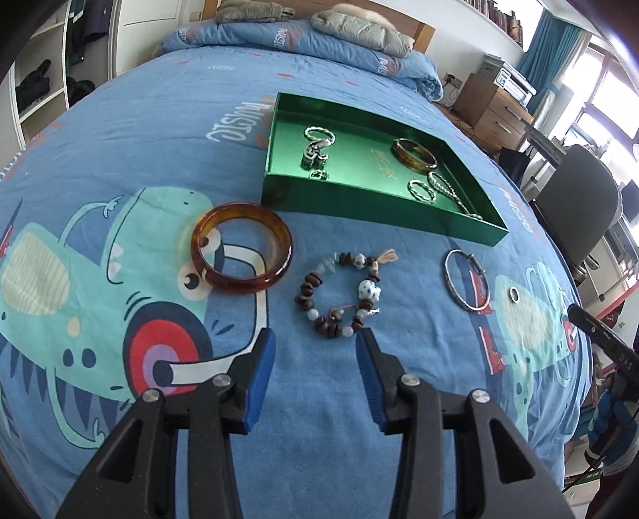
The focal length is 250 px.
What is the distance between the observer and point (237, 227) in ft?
0.61

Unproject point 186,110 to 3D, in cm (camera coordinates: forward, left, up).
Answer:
(27.2, 19.3, 23.7)

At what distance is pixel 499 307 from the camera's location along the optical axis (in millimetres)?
217

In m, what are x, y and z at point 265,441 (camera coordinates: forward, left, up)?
(0.114, 0.029, -0.099)

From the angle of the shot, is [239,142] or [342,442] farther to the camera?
[239,142]

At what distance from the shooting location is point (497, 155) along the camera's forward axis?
141.4 cm

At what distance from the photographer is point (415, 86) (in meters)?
1.03

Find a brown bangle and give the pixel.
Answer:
(413,155)

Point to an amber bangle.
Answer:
(242,248)

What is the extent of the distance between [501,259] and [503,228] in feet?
0.14

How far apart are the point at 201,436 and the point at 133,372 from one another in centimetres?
10.3

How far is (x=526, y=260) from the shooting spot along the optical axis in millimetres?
290

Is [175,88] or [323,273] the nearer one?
[323,273]

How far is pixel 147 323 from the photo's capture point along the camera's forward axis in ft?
0.42

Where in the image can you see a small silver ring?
[514, 294]

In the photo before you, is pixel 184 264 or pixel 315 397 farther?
pixel 184 264

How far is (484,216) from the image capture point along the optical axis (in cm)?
28.4

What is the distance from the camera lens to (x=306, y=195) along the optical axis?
0.618ft

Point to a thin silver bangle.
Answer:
(465, 286)

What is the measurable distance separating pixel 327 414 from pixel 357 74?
1.15m

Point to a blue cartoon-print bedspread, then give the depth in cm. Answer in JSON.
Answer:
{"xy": [168, 120], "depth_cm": 24.9}

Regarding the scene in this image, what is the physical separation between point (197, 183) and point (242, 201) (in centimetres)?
5.0

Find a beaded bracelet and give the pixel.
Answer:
[344, 296]
